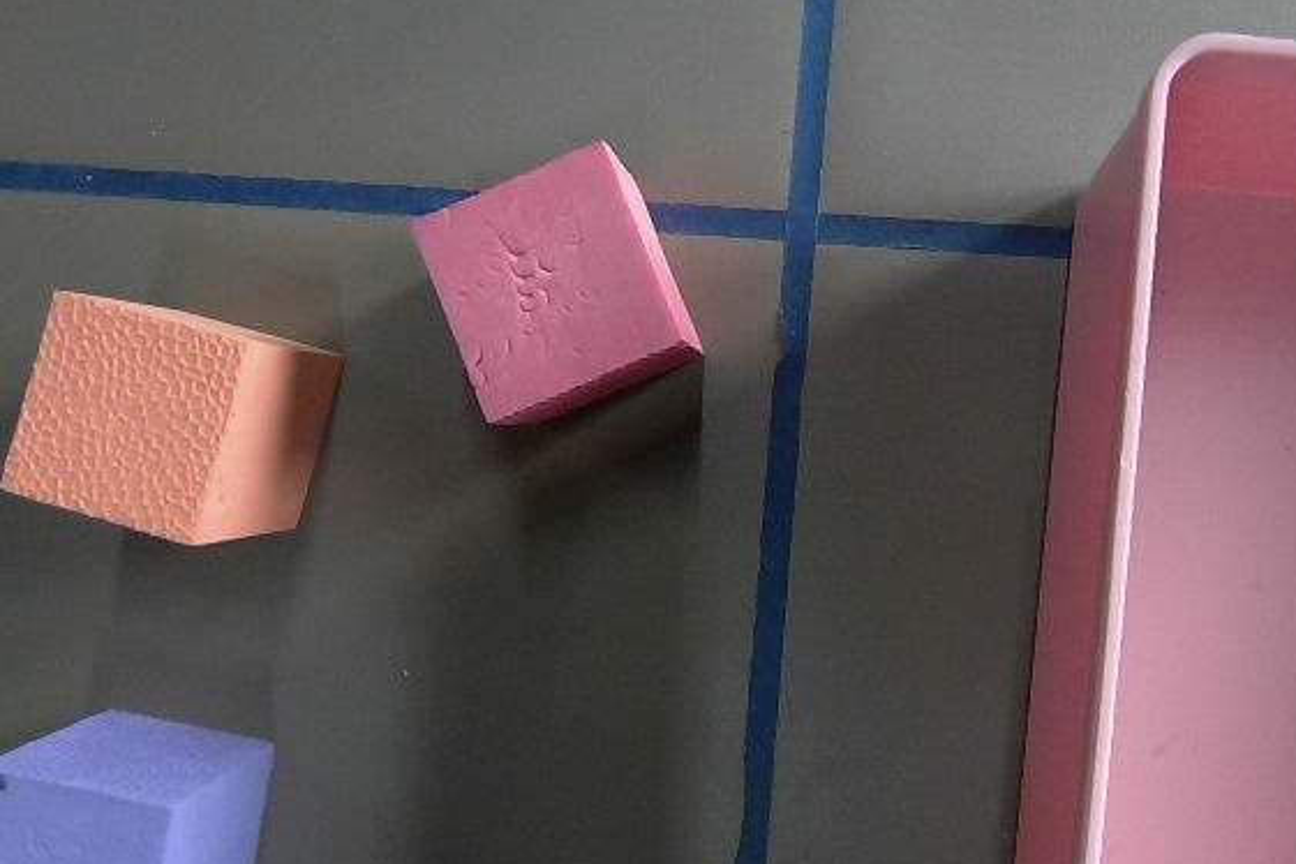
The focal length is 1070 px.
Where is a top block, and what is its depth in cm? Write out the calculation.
Location: (172, 423)
Edges: (142, 529), (202, 318)
Size in pixels = √((202 − 142)² + (529 − 318)²) = 219 px
True size ≈ 6.2 cm
Depth = focal length × true size ÷ size in pixels = 1070 × 6.2 ÷ 219 = 30.3 cm
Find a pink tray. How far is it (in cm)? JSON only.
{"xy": [1255, 724], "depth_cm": 33.6}
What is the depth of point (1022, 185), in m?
0.347
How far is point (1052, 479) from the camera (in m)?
0.339
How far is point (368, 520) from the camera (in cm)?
35.7
